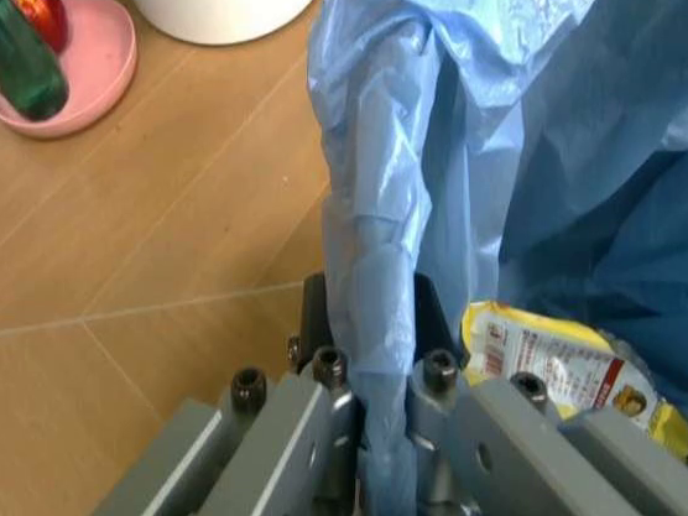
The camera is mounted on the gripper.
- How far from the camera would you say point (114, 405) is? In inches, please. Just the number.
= 16.2
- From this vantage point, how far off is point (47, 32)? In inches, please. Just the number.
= 21.4
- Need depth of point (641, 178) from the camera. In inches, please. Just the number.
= 7.4
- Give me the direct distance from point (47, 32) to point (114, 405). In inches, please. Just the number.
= 16.4
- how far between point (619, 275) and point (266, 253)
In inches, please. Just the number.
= 14.5
